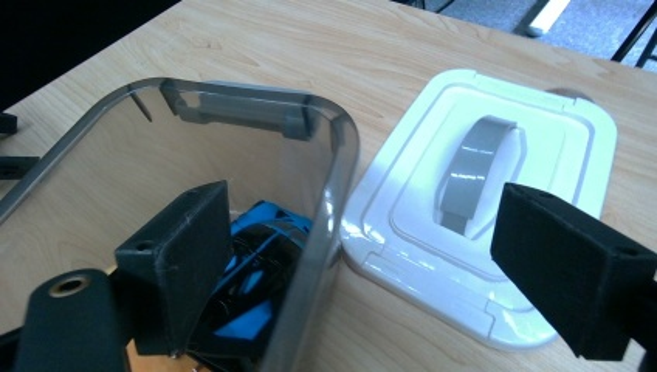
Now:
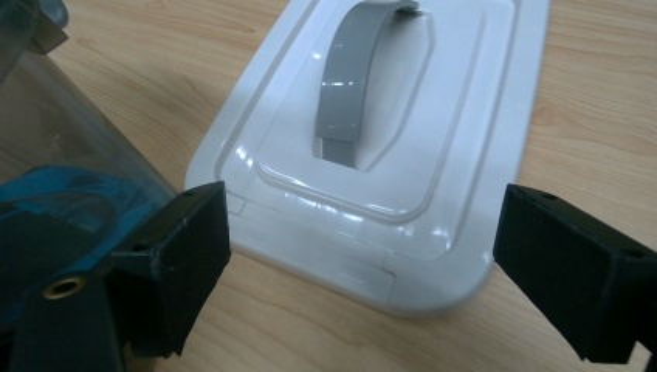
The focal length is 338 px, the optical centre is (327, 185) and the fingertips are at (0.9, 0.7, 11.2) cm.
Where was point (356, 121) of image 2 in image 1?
[473, 204]
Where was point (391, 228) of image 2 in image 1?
[491, 284]
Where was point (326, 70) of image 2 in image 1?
[453, 164]
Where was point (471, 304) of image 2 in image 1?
[548, 350]
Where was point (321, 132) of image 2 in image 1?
[444, 207]
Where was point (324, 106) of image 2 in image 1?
[451, 190]
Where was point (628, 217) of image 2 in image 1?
out of view
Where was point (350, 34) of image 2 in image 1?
[476, 141]
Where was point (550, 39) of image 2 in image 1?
[617, 161]
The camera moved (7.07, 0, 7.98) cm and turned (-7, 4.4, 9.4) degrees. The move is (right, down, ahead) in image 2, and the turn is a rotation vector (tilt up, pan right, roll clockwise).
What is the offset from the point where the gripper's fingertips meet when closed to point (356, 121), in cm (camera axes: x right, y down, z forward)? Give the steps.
In image 1: (473, 204)
Lens distortion: small
With the camera's turn undone = (473, 204) rotated by (7, -4.4, -9.4) degrees = (442, 141)
Shift in x = 442 − 356 = 86 px
Pixels from centre = 442 − 327 = 115 px
Depth = (focal length × move right − pixels from centre × move ahead) ÷ shift = (338 × 7.07 − 115 × 7.98) ÷ 86 = (2389.66 − 917.7) ÷ 86 = 1471.96 ÷ 86 = 17.1 cm
Right of the camera = (x − centre x) × depth ÷ focal length = (356 − 327) × 17.1 ÷ 338 = 1.5 cm
Down from the camera = (y − centre y) × depth ÷ focal length = (121 − 185) × 17.1 ÷ 338 = -3.2 cm
From the fingertips = (right, down, depth) − fingertips = (1.5, -3.2, 17.1) − (0.9, 0.7, 11.2) = (0.6, -3.9, 5.9) cm
Between the fingers? no
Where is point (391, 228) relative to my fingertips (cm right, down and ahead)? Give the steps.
In image 1: (491, 284)
Lens distortion: small
With the camera's turn undone = (491, 284) rotated by (7, -4.4, -9.4) degrees = (467, 214)
Shift in x = 467 − 391 = 76 px
Pixels from centre = 467 − 327 = 140 px
Depth = (focal length × move right − pixels from centre × move ahead) ÷ shift = (338 × 7.07 − 140 × 7.98) ÷ 76 = (2389.66 − 1117.2) ÷ 76 = 1272.46 ÷ 76 = 16.7 cm
Right of the camera = (x − centre x) × depth ÷ focal length = (391 − 327) × 16.7 ÷ 338 = 3.2 cm
Down from the camera = (y − centre y) × depth ÷ focal length = (228 − 185) × 16.7 ÷ 338 = 2.1 cm
From the fingertips = (right, down, depth) − fingertips = (3.2, 2.1, 16.7) − (0.9, 0.7, 11.2) = (2.3, 1.4, 5.5) cm
Between the fingers? no
